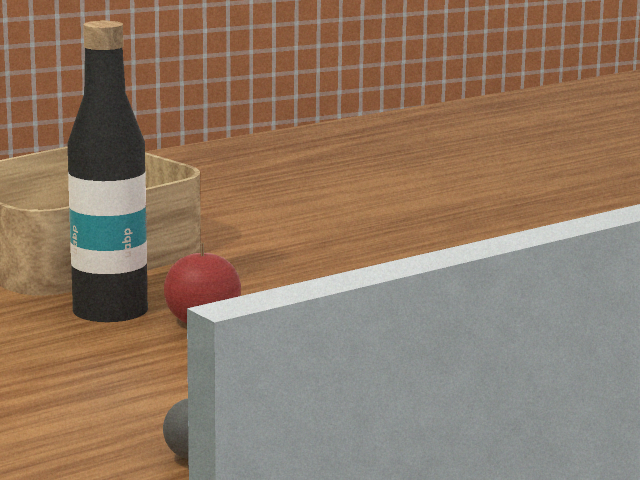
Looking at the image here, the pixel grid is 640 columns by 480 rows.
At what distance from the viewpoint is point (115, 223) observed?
1.350 m

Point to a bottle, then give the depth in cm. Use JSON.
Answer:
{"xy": [107, 188], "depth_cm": 134.0}

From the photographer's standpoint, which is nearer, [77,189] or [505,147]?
[77,189]

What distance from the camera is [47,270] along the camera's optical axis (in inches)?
56.15

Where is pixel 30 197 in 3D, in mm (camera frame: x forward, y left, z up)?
(1590, 264, 39)

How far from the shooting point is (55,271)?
4.686 feet

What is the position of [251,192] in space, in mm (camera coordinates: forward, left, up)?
(1734, 68, 47)

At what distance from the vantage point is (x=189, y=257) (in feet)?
4.450

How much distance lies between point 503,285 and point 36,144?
10.743ft

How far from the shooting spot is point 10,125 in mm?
3925

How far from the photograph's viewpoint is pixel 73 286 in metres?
1.383

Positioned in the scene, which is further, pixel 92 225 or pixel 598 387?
pixel 92 225

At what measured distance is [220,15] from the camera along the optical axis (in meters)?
4.091

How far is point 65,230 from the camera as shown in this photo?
142.3cm

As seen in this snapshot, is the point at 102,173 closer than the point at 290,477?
No

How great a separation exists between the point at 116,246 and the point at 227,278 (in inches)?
3.57

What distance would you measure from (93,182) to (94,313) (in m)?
0.107

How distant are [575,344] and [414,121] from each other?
122.2 centimetres
